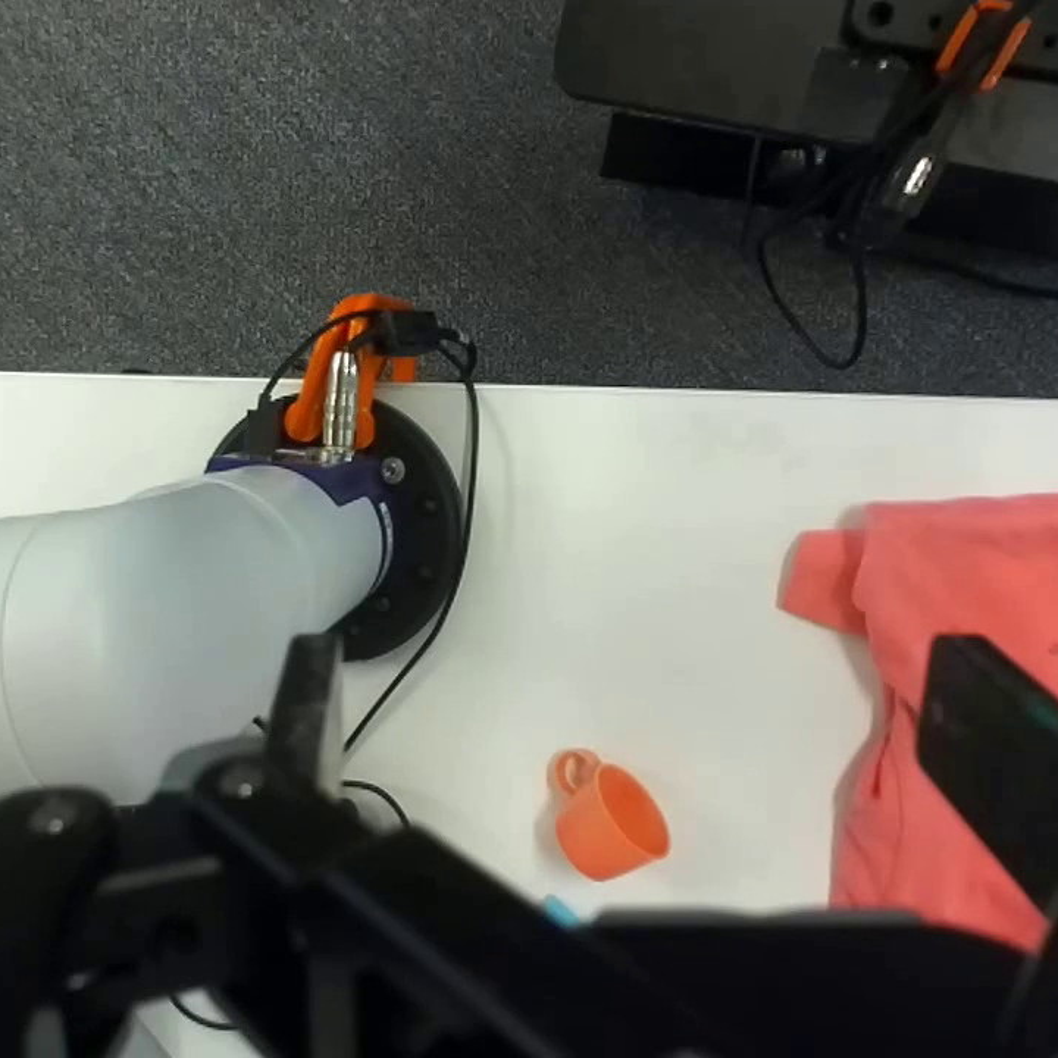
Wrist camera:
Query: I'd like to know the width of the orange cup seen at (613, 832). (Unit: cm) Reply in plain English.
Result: I'd say 5.6 centimeters.
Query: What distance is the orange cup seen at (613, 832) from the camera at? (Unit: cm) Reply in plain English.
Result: Looks like 58.2 centimeters.
